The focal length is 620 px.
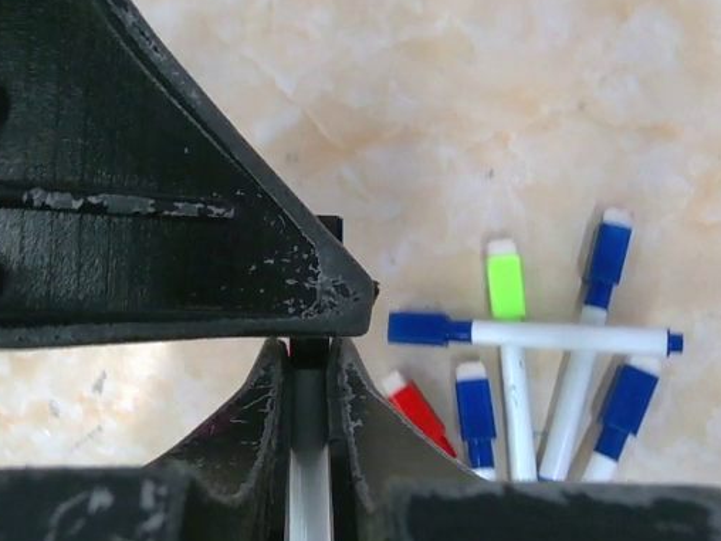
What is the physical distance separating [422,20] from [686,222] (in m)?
0.14

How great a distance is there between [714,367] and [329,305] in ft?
0.59

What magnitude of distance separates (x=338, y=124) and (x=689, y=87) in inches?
5.71

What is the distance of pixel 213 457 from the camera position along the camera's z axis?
77 millimetres

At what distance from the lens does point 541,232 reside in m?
0.25

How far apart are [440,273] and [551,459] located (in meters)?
0.08

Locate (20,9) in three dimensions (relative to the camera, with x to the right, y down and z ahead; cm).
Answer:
(-5.4, -4.1, 9.4)

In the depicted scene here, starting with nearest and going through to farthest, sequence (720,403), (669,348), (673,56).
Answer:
(669,348) → (720,403) → (673,56)

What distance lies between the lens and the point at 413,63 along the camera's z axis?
274 millimetres

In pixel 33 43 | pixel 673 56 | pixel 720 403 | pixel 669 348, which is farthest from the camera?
pixel 673 56

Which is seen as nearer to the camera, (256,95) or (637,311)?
(637,311)

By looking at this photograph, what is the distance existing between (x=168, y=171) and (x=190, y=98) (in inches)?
0.53

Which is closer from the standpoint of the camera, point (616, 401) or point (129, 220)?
point (129, 220)

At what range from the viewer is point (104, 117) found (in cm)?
10.2

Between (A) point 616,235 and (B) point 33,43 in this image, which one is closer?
(B) point 33,43

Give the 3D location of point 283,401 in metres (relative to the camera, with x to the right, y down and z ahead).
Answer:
(-0.013, 0.022, 0.101)

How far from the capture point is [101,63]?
0.331 ft

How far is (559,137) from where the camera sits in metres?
0.26

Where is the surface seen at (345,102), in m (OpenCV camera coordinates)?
(-0.007, -0.075, 0.276)

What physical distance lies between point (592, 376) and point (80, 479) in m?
0.23

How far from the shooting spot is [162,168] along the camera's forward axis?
10.8 centimetres

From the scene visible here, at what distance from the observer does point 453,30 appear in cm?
27.3

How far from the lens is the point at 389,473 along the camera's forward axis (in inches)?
2.90
